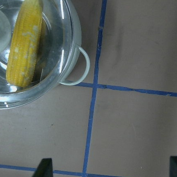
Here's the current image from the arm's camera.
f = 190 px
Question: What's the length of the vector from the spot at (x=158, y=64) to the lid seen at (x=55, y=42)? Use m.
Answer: 0.24 meters

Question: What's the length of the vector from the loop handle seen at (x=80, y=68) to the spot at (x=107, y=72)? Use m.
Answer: 0.06 meters

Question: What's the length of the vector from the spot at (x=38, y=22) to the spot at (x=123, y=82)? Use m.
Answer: 0.22 meters

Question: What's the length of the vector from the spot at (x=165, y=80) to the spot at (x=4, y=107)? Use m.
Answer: 0.35 meters

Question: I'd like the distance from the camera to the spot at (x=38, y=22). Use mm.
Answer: 356 millimeters

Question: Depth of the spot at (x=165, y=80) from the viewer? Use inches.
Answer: 17 inches

